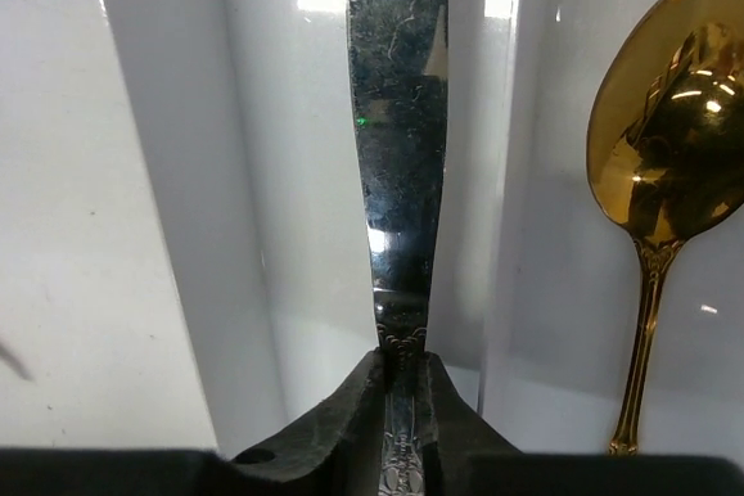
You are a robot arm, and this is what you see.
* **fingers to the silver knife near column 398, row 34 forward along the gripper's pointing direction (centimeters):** 2
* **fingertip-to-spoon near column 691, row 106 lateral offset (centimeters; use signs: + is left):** -5
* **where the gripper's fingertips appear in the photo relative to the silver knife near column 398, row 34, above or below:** below
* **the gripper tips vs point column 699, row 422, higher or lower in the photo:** higher
